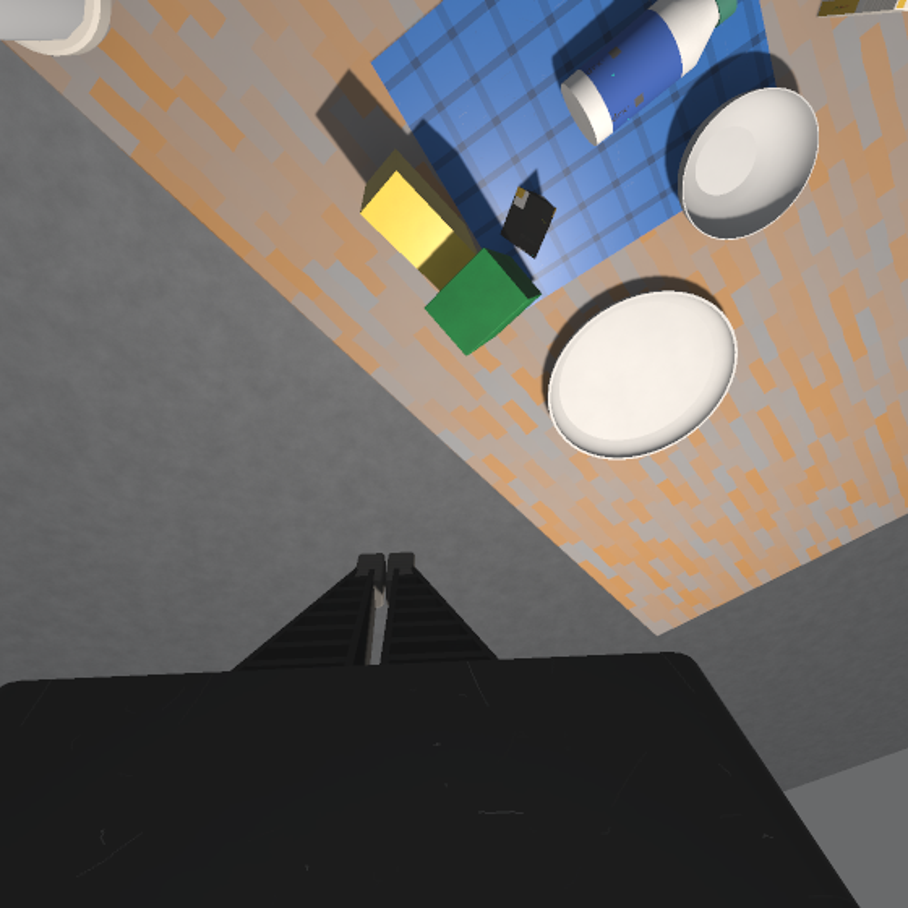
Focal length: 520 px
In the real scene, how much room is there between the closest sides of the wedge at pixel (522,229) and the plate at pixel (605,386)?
0.10 m.
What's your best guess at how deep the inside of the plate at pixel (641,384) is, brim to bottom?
0.02 m.
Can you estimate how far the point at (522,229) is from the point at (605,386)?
0.22 m.
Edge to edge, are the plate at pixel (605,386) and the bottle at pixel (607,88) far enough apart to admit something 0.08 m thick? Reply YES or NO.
YES.
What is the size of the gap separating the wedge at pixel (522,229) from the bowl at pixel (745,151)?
0.11 m.
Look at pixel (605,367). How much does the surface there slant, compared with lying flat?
0 deg.
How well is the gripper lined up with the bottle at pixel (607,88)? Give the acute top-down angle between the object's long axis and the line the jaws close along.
38 deg.
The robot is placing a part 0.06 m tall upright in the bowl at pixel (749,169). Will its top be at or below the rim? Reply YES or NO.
NO.
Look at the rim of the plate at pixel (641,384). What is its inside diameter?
0.21 m.
